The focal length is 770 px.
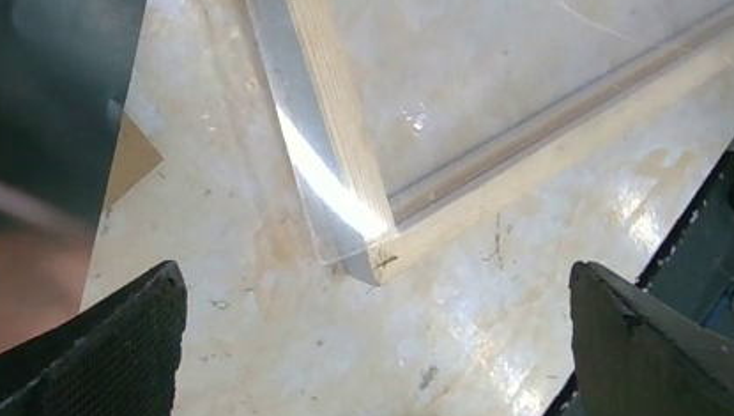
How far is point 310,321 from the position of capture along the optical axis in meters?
0.29

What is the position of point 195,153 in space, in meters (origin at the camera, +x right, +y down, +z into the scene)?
(-0.057, -0.018, 0.253)

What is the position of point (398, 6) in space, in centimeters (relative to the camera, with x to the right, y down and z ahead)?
(1.2, -7.7, 28.8)

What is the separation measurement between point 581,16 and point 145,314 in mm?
279

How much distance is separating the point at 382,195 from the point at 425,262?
54 mm

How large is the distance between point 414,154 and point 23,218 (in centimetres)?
14.6

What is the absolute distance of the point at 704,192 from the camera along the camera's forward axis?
0.43 meters

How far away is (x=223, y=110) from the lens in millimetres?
256

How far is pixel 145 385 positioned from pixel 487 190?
0.708 feet

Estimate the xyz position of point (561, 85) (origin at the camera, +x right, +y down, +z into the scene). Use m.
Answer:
(0.089, -0.056, 0.346)

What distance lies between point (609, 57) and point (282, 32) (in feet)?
0.57

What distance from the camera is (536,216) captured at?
0.35 metres

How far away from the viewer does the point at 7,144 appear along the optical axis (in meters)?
0.22

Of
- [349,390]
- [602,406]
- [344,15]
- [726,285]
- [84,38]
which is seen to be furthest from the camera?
[726,285]

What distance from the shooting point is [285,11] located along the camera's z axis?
0.26 metres

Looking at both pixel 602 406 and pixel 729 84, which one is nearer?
pixel 602 406

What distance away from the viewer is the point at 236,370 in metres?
0.28

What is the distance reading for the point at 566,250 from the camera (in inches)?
14.49

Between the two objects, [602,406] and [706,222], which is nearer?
[602,406]

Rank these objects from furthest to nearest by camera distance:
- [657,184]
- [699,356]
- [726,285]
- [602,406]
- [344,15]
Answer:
[726,285]
[657,184]
[344,15]
[602,406]
[699,356]

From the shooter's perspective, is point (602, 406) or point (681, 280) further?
point (681, 280)

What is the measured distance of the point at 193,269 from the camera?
261 millimetres

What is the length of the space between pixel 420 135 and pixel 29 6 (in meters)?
0.15
